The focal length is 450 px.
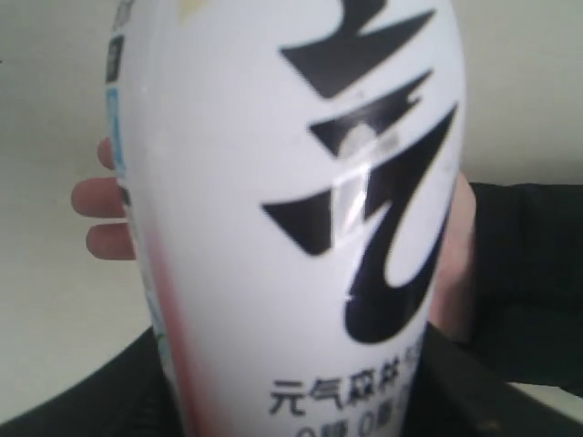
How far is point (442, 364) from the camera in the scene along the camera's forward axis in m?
0.082

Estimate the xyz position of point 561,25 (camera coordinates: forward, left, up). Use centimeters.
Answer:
(23.5, -14.1, 9.1)

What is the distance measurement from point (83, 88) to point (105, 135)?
1.21 inches

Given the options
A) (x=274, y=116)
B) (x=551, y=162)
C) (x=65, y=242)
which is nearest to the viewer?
(x=274, y=116)

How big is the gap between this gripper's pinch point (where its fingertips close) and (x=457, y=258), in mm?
101

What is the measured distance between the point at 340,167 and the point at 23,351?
333 mm

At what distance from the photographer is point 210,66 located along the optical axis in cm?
6.5

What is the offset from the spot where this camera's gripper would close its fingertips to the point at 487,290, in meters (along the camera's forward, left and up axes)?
(0.069, -0.081, -0.004)

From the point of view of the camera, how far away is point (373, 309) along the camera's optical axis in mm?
74

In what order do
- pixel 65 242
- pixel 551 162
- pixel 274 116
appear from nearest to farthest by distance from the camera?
pixel 274 116 < pixel 551 162 < pixel 65 242

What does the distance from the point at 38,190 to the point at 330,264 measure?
11.15 inches

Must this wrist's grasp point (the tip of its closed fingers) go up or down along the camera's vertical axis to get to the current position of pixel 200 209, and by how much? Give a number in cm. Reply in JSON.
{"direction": "up", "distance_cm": 3.2}

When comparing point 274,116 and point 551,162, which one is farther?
point 551,162

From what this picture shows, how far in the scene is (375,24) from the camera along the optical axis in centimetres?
6.7

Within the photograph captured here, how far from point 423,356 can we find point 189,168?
0.056 metres

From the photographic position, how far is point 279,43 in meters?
0.066

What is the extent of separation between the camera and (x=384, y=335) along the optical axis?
77 mm

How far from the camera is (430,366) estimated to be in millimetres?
82

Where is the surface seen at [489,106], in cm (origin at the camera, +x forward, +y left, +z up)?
(24.6, -10.8, 5.1)

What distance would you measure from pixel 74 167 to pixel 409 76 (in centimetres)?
27.1

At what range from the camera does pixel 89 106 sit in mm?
281

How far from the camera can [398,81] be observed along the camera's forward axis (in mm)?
67

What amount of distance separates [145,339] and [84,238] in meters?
0.230

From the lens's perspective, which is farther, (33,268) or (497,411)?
(33,268)

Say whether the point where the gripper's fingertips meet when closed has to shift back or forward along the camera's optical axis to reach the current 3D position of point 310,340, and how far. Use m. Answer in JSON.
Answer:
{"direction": "back", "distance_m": 0.049}

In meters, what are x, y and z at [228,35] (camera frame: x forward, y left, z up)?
(0.066, 0.009, 0.024)

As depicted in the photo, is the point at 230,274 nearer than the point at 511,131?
Yes
